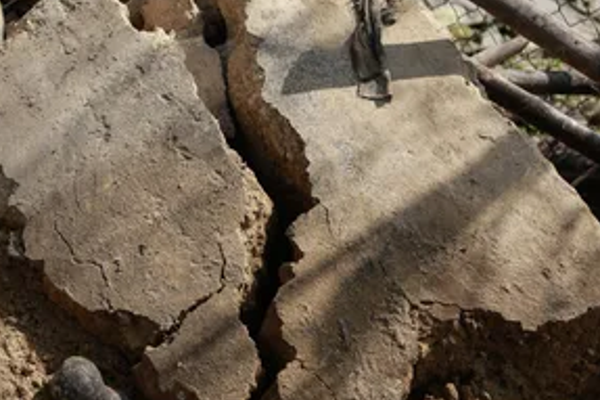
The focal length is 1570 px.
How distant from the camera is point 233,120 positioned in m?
3.53

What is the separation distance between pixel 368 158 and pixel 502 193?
0.98 ft

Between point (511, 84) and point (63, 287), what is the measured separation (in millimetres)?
1417

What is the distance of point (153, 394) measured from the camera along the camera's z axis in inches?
124

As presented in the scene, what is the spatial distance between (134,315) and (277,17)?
81 centimetres

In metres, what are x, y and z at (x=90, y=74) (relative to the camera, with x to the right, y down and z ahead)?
(-0.47, -0.28, 3.48)

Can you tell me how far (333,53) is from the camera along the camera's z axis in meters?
3.54

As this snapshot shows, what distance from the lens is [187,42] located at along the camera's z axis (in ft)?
11.9

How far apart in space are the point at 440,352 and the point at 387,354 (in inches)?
5.2

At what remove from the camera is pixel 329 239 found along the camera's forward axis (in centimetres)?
326

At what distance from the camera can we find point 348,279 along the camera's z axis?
322cm

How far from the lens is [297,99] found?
3.43m

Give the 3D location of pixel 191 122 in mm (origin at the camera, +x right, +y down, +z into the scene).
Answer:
(-236, -168, 3399)

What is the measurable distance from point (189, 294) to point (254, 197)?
0.28 metres

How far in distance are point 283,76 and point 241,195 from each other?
321 millimetres

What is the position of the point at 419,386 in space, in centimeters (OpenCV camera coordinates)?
(24, 38, 325)

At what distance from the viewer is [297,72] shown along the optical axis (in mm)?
3486

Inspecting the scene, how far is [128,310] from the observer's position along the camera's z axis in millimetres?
3180
